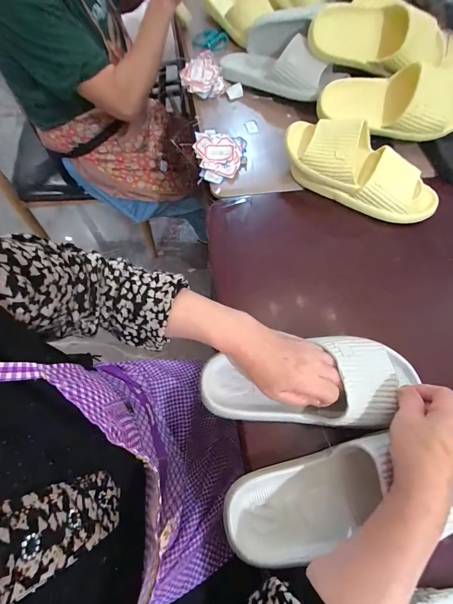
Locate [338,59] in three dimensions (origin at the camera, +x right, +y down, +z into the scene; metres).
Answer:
(0.219, -0.475, 0.578)

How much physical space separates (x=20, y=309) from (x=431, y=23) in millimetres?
760

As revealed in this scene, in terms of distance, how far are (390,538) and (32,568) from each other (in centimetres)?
25.6

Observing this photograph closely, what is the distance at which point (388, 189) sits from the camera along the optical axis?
48.6 cm

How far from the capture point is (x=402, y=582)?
8.74 inches

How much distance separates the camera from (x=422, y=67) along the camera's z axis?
1.618 feet

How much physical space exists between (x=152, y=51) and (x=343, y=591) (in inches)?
33.30

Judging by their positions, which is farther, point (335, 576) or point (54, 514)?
point (335, 576)

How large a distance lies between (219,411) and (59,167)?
3.085ft

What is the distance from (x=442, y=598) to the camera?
28.8 cm

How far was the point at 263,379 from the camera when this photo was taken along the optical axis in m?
0.317

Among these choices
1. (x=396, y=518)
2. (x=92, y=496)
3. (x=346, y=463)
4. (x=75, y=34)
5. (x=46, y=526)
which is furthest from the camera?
(x=75, y=34)

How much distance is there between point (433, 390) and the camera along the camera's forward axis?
0.318m

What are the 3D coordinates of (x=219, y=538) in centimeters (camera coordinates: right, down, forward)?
(-1.1, 39.6, 49.2)

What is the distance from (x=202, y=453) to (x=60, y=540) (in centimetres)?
41.1

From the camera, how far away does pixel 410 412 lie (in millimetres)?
296

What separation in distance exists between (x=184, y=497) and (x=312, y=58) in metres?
0.834

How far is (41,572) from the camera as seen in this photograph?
0.163m

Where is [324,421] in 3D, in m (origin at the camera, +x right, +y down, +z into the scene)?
(0.112, 0.137, 0.336)

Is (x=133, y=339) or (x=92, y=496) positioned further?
(x=133, y=339)

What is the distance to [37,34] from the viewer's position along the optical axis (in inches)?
22.29

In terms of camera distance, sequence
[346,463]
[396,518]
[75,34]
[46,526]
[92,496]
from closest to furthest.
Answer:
[46,526]
[92,496]
[396,518]
[346,463]
[75,34]

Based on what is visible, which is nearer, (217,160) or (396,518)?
(396,518)
